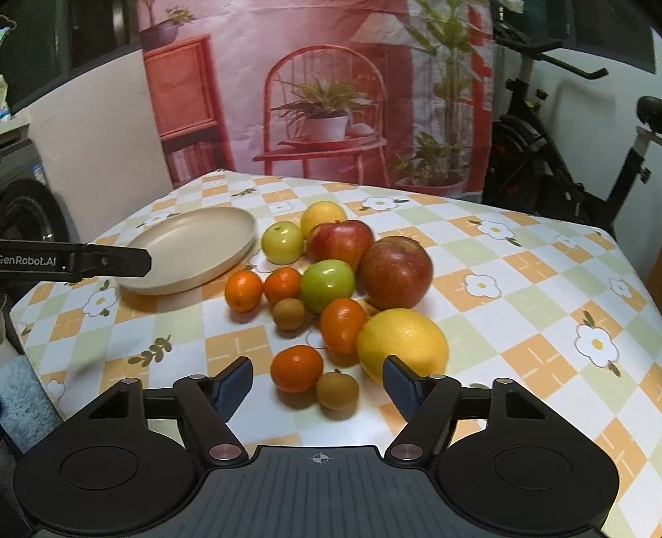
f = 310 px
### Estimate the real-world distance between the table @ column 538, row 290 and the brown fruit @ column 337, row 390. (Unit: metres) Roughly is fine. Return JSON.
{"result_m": 0.24}

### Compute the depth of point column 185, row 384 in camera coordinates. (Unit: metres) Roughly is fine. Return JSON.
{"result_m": 0.09}

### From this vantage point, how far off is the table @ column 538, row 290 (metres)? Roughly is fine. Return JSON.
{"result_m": 0.27}

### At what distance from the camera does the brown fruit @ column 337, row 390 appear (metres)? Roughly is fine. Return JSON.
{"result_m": 0.19}

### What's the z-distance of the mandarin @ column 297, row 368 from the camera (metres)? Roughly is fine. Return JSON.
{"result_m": 0.19}

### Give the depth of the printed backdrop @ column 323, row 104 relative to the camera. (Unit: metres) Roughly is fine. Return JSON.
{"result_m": 0.85}

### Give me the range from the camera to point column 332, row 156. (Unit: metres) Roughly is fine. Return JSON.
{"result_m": 0.97}

